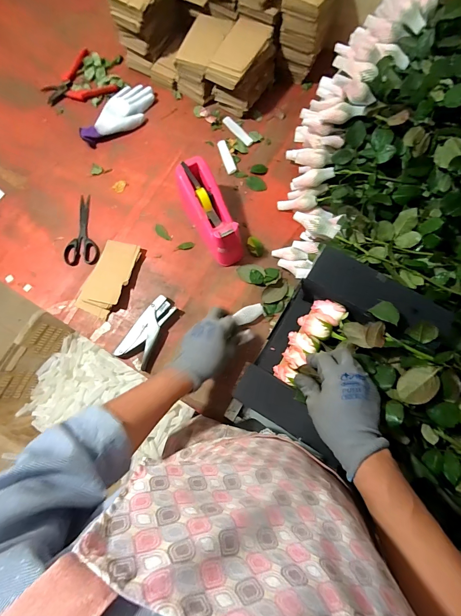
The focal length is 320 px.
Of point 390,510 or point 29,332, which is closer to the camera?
point 390,510

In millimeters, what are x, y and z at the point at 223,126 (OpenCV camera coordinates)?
(-17, -446, 780)

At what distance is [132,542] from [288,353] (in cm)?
34.1

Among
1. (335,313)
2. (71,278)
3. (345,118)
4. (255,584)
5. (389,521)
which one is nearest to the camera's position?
(255,584)

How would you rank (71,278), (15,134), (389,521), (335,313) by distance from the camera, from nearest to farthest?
(389,521), (335,313), (71,278), (15,134)

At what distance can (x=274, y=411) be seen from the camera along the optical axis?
0.497 m

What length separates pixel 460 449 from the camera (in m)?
0.449

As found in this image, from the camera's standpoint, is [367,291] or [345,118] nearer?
[367,291]

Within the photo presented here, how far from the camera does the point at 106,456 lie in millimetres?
385

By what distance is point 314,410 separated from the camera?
414 mm

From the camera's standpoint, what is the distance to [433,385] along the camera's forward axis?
1.367 ft

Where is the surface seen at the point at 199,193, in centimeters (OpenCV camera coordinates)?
(-6.2, -22.7, 63.2)

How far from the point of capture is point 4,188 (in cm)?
76.1

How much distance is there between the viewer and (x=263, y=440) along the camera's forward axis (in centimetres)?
43.9

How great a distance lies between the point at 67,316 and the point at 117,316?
106 mm

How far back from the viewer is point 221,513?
0.239m

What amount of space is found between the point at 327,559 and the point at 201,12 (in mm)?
1055

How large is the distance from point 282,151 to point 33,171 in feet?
1.970

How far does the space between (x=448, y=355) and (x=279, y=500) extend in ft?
1.048

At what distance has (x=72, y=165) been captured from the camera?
76.5cm

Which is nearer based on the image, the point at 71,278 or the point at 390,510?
the point at 390,510

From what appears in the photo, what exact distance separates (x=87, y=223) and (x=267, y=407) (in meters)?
0.571

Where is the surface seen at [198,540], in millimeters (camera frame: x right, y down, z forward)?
(-20, 150, 206)
